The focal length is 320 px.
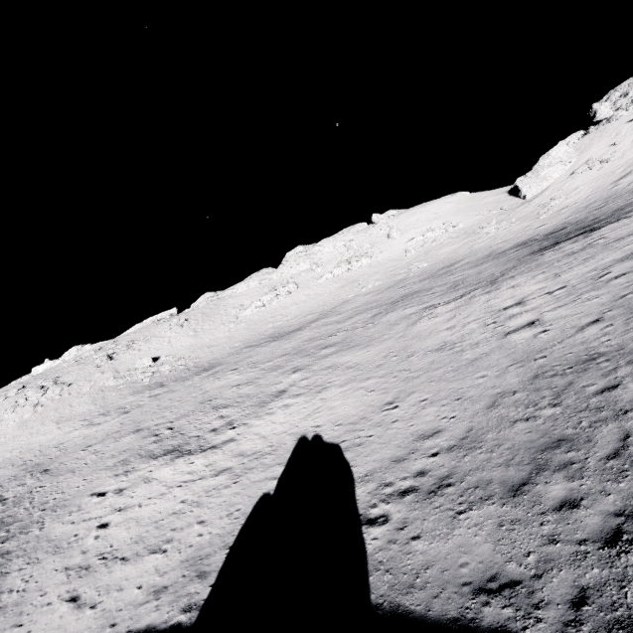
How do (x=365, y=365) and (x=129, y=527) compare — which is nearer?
(x=129, y=527)

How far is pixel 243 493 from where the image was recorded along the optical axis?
45.8 feet

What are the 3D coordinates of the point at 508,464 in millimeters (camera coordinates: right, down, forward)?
(5305, 4096, 8782)

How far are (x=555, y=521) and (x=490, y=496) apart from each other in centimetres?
158

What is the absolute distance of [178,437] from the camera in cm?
2189

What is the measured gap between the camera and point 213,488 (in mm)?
15213

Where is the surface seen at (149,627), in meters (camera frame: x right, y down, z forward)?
(-4.83, 8.99, 9.19)

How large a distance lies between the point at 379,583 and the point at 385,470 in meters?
3.98

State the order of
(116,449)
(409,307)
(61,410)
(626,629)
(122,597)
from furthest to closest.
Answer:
(61,410)
(409,307)
(116,449)
(122,597)
(626,629)

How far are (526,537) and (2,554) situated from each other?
73.6 ft

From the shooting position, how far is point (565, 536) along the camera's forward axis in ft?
20.8

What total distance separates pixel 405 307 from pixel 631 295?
16978 mm

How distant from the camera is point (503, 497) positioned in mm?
7919

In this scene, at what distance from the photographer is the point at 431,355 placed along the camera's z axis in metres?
17.9

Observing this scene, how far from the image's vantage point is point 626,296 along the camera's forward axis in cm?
1278

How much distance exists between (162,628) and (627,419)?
1366 centimetres

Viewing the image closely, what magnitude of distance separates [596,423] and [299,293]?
53.6m

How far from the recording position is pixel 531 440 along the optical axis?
9087 millimetres

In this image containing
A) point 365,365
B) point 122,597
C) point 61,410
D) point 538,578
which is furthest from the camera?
point 61,410

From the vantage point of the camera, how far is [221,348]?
4723 cm

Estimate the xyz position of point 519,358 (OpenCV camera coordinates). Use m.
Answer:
(8.48, 1.75, 13.28)

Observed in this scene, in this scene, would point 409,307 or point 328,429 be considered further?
point 409,307

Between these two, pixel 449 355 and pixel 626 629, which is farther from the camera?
pixel 449 355
